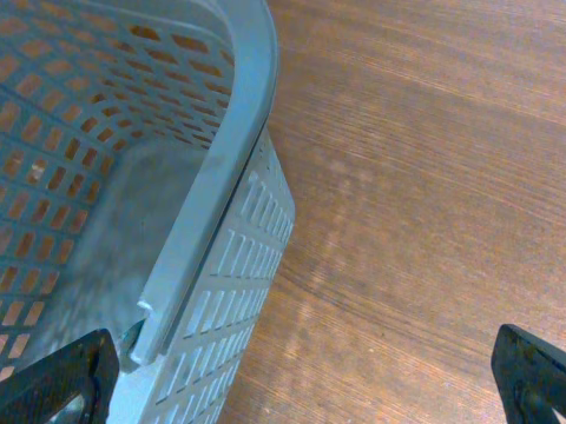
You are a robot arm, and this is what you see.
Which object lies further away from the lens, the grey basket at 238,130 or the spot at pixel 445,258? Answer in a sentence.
Of the grey basket at 238,130 and the spot at pixel 445,258, the one with the larger depth is the spot at pixel 445,258.
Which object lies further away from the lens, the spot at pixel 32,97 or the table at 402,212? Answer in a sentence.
Of the spot at pixel 32,97 and the table at 402,212, the one with the larger depth is the table at 402,212.
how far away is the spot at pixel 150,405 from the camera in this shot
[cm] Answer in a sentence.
The camera is separated from the spot at pixel 150,405 by 15 cm.
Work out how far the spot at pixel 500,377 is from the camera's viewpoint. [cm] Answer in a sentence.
The range from the camera to the spot at pixel 500,377 is 9 cm.
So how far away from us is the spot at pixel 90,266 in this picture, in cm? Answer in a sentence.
The distance from the camera to the spot at pixel 90,266 is 45 cm.
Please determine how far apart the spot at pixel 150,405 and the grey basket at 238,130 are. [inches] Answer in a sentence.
The vector from the spot at pixel 150,405 to the grey basket at 238,130 has a length of 4 in.
